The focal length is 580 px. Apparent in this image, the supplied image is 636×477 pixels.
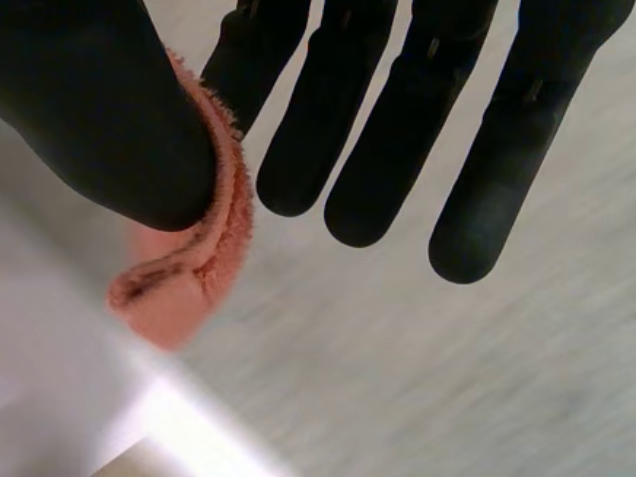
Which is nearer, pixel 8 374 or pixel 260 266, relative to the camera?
pixel 8 374

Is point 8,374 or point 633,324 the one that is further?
point 633,324

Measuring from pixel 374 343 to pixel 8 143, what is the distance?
406 millimetres

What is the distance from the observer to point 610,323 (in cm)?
58.6

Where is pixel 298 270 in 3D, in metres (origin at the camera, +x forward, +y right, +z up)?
(0.594, -0.021, -0.033)

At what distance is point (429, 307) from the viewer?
597mm

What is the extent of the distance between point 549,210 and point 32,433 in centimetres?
49.0

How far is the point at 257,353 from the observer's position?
0.611 metres

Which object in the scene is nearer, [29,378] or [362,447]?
[29,378]

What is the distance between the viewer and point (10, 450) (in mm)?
367

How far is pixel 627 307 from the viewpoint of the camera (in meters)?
0.581

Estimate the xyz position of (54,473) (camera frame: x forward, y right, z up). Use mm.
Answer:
(377, -181, -162)

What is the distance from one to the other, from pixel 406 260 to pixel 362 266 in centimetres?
4.4

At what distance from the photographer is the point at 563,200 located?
0.566 metres

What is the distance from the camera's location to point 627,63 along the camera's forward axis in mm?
531

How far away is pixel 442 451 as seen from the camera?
0.621m

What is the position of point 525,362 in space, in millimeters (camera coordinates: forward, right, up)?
(601, 214, -128)

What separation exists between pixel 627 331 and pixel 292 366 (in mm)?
340

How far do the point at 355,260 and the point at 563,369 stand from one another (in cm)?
24.3

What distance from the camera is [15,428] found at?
0.384 meters

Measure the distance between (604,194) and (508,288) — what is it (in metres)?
0.125
